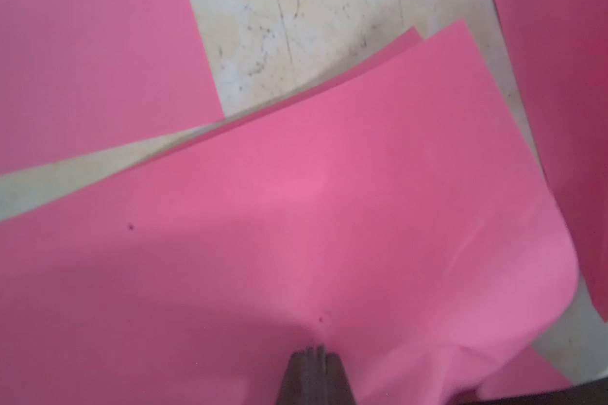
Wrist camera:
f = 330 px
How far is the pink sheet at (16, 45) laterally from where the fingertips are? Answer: left by 6.3 centimetres
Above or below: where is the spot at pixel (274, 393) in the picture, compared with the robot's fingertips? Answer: below
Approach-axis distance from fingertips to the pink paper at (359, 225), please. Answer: roughly 1.9 centimetres
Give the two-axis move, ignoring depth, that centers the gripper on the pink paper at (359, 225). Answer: right by 1.8 centimetres, up by 3.0 centimetres
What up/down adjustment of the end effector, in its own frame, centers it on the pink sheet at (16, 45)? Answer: up by 7.9 centimetres
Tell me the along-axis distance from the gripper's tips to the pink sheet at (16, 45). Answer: roughly 1.4 centimetres
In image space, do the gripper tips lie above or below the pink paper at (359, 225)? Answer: below
